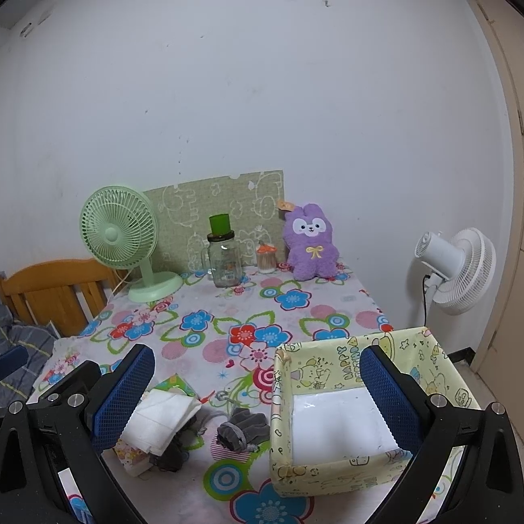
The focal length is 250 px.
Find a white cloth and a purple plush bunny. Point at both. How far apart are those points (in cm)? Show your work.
White cloth: pixel (158, 417), depth ≈ 21.8 cm
Purple plush bunny: pixel (308, 230), depth ≈ 63.2 cm
Difference in the image plane ≈ 36.2 cm
Depth difference = 63.2 - 21.8 = 41.4 cm
Total distance = √(difference in the image plane² + depth difference²) = √(36.2² + 41.4²) = 55.0 cm
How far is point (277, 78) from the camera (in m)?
0.547
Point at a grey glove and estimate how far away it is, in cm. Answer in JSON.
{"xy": [246, 430], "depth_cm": 23.9}
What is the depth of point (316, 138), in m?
0.623
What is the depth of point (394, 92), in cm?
53.6
